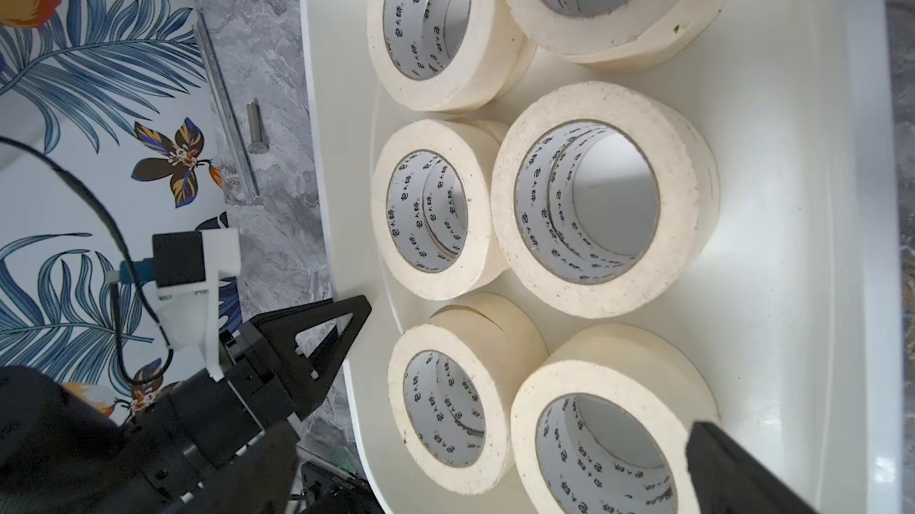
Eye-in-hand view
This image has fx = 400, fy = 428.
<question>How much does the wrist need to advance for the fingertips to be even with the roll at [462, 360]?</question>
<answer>Approximately 5.7 inches.</answer>
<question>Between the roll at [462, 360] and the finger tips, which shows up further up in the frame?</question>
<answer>The roll at [462, 360].</answer>
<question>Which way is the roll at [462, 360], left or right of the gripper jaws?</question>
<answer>Left.</answer>
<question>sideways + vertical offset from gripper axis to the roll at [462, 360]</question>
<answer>1.0 inches left, 4.6 inches down.</answer>
